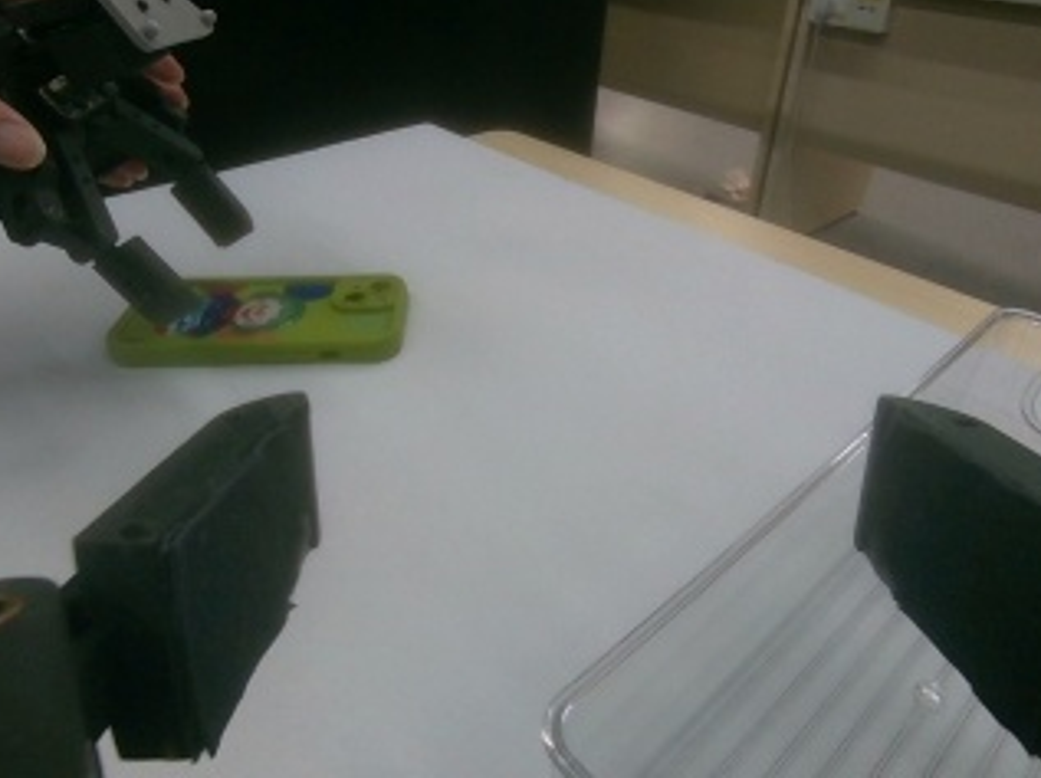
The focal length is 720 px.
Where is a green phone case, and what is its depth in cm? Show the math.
Position in the image: (270, 320)
Opposite edges: (112, 326), (404, 315)
Span in the image = √((404 - 112)² + (326 - 315)²) = 292 px
Real span ≈ 15.4 cm
Depth = focal length × real span / span in the image = 720 × 15.4 / 292 = 38.0 cm
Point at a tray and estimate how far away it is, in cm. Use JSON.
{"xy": [779, 677], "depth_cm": 22.9}
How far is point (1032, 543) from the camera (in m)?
0.070
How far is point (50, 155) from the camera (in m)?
0.284
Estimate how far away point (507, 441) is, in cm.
32.4
